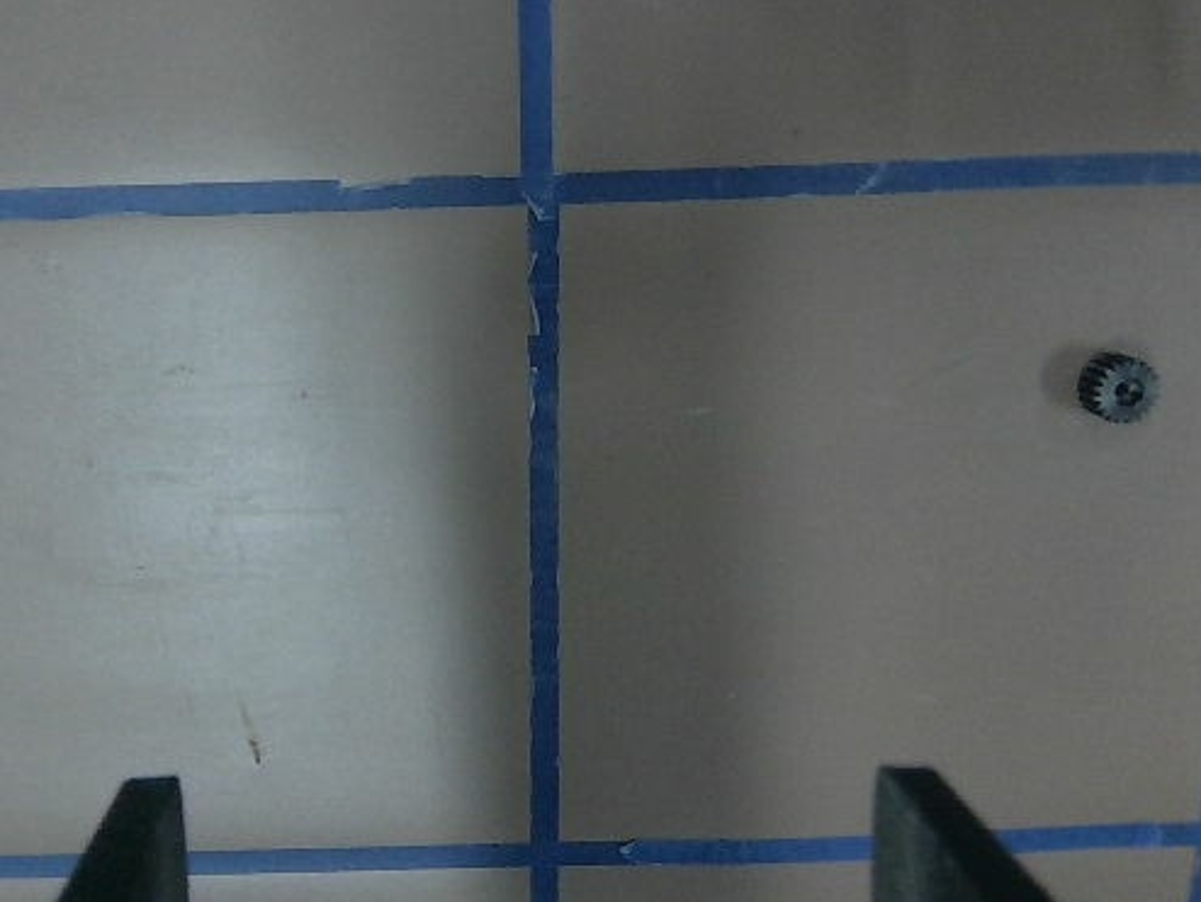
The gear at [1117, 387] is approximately 2.5 centimetres in width.
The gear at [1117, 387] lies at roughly 36.7 centimetres from the camera.
